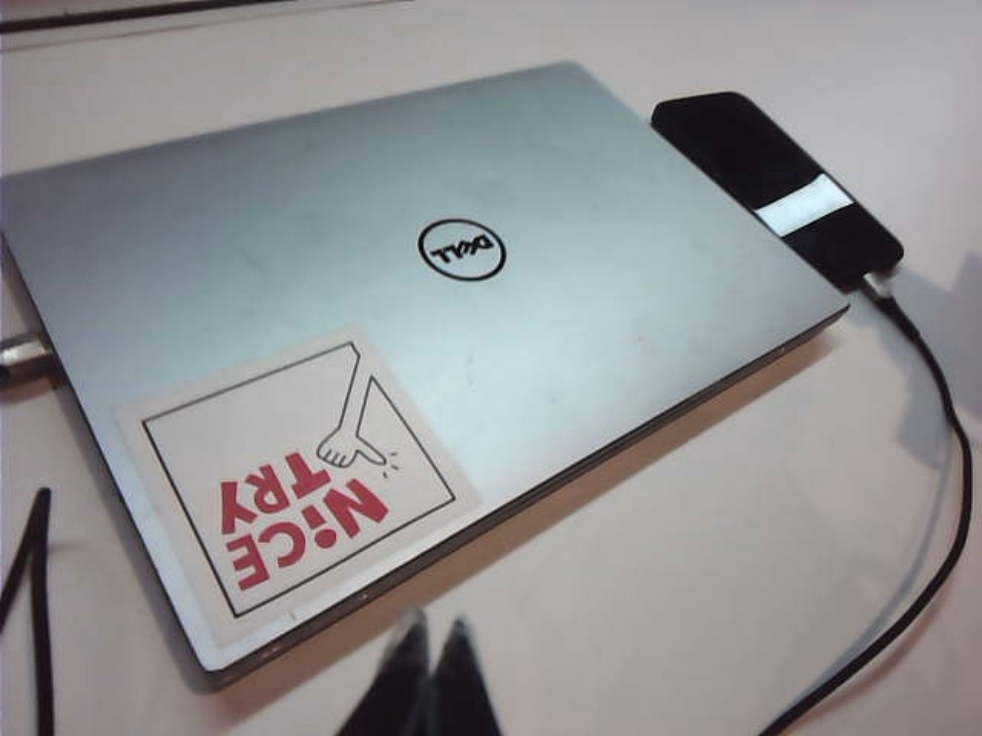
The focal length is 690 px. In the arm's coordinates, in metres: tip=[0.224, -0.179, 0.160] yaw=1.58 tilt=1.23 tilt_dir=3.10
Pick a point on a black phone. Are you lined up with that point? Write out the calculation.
Black phone: at (775, 184)
Spot straight below the gripper: below the picture
Offset right in the picture ≈ 0.184 m
Offset up in the picture ≈ 0.325 m
Picture right, in the arm's axes = (cos(yaw), sin(yaw)) = (cos(1.58), sin(1.58)) = (-0.009, 1.000)
Picture up, in the arm's axes = (-sin(yaw), cos(yaw)) = (-1.000, -0.009)
Move = offset right × picture right + offset up × picture up = 0.184 × (-0.009, 1.000) + 0.325 × (-1.000, -0.009) = (-0.327, 0.181) m
New position = tip + move = (0.224, -0.179) + (-0.327, 0.181) = (-0.103, 0.002) m
Length of the move = √((-0.327)² + 0.181²) = 0.374 m
Lined up (within 0.02 m)? 0.374 ≥ 0.02, so no
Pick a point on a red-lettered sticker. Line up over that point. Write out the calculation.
Red-lettered sticker: at (299, 477)
Spot straight below the gripper: below the picture
Offset right in the picture ≈ -0.043 m
Offset up in the picture ≈ 0.090 m
Picture right, in the arm's axes = (cos(yaw), sin(yaw)) = (cos(1.58), sin(1.58)) = (-0.009, 1.000)
Picture up, in the arm's axes = (-sin(yaw), cos(yaw)) = (-1.000, -0.009)
Move = offset right × picture right + offset up × picture up = -0.043 × (-0.009, 1.000) + 0.090 × (-1.000, -0.009) = (-0.090, -0.044) m
New position = tip + move = (0.224, -0.179) + (-0.090, -0.044) = (0.134, -0.223) m
Length of the move = √((-0.090)² + (-0.044)²) = 0.100 m
Lined up before moving (within 0.02 m)? 0.100 ≥ 0.02, so no
